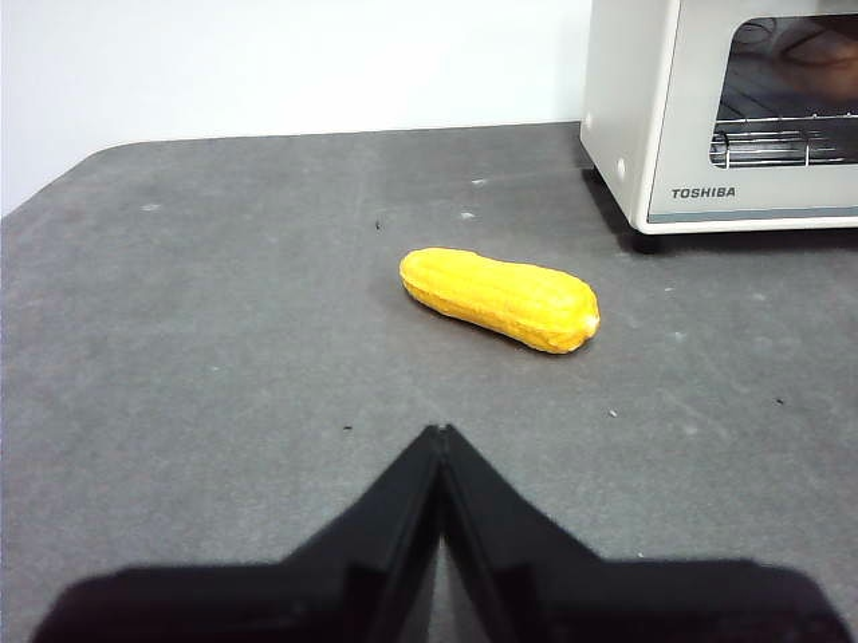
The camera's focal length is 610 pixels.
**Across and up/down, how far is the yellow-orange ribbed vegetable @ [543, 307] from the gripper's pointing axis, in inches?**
2.2 in to the right, 1.4 in down

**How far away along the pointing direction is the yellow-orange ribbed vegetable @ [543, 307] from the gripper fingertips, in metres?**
0.204 m

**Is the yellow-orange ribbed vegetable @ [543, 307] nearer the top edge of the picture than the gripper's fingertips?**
yes

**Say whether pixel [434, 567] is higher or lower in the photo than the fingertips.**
lower

